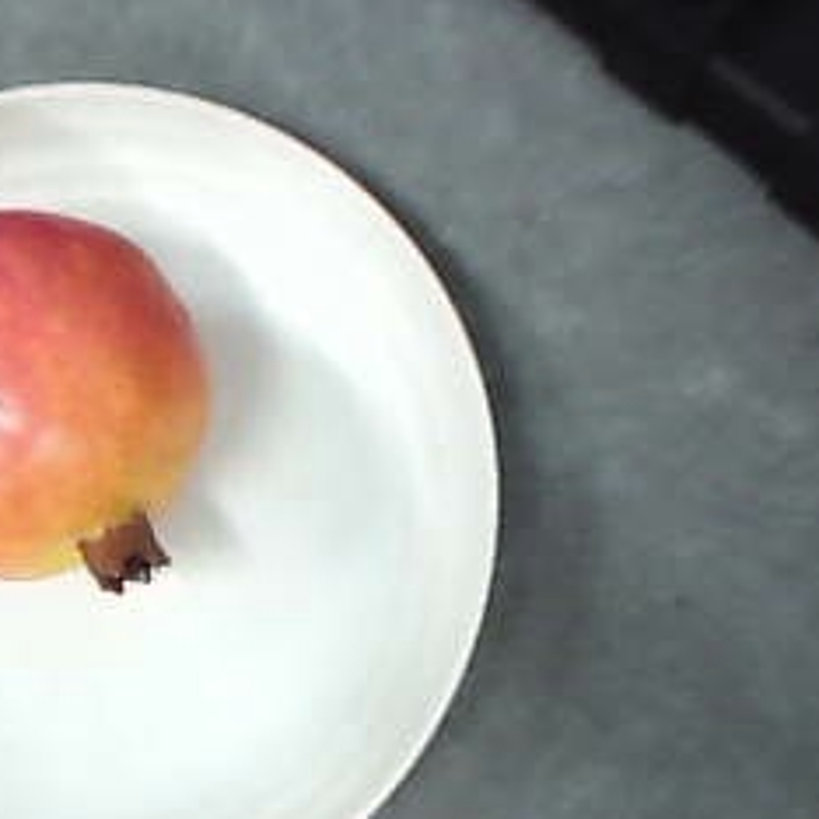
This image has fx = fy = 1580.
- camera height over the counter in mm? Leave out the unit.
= 360
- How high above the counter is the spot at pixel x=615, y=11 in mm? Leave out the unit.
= 19
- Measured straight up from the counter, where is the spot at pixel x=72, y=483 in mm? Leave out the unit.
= 63
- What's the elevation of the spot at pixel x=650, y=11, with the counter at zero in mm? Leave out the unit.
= 24
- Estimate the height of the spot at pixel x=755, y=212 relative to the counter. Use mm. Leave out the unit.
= 0
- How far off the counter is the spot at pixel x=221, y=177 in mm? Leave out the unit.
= 17
